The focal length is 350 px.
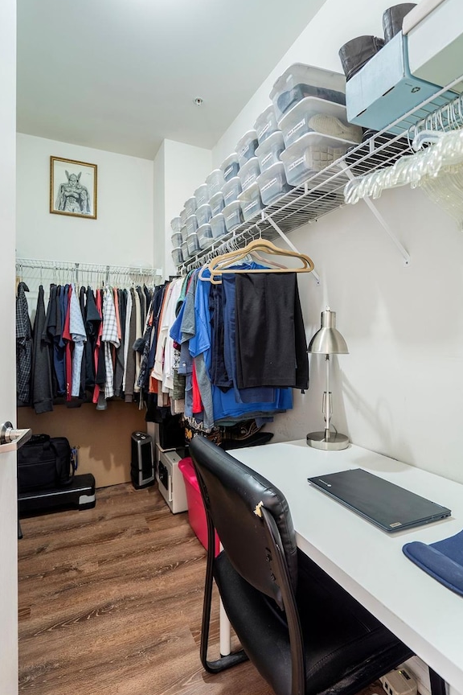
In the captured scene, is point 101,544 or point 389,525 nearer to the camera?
point 389,525

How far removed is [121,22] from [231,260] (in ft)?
4.54

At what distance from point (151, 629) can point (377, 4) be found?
8.94ft

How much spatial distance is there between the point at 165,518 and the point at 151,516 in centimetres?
11

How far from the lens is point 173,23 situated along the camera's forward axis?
5.93 feet

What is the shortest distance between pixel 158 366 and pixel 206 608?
1.33 metres

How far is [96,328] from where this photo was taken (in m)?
2.69

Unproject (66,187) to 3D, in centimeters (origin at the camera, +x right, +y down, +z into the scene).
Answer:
(-139, -135, 293)

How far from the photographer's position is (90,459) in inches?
118

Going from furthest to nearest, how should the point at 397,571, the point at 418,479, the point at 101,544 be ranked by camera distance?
the point at 101,544 > the point at 418,479 > the point at 397,571

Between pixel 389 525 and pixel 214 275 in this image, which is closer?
pixel 389 525

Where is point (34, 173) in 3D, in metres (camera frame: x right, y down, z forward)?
(-1.60, -1.41, 2.83)

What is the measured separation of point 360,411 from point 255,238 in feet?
3.79

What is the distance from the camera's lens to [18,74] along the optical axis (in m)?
2.19

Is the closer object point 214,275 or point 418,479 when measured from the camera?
point 418,479

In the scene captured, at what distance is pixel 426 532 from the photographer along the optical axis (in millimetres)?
789

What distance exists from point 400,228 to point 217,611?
181 centimetres

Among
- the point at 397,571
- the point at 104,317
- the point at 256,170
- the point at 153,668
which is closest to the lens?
the point at 397,571

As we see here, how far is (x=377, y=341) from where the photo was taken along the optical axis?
1387mm

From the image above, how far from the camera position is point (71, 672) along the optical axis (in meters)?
1.33

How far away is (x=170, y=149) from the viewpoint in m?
2.91

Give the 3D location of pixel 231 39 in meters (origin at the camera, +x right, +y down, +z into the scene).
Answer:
(0.00, -1.69, 1.89)

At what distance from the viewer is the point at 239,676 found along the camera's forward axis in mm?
1283
